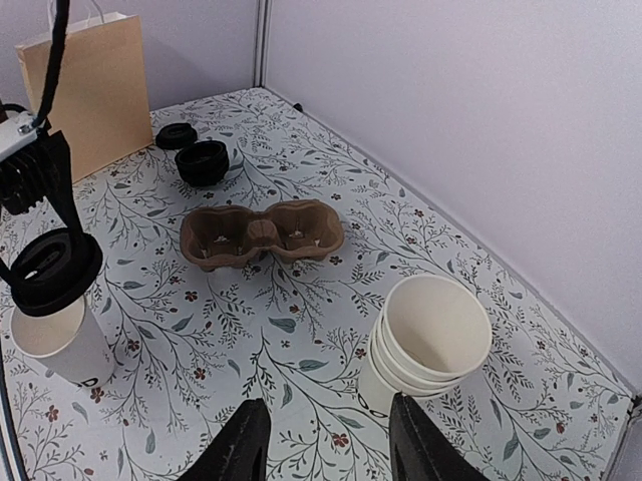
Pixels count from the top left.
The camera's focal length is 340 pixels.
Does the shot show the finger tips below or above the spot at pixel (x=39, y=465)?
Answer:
above
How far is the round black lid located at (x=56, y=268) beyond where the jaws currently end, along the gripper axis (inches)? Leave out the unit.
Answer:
4.3
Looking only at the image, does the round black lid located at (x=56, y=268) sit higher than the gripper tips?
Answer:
yes
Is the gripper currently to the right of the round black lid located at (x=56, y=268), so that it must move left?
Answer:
yes
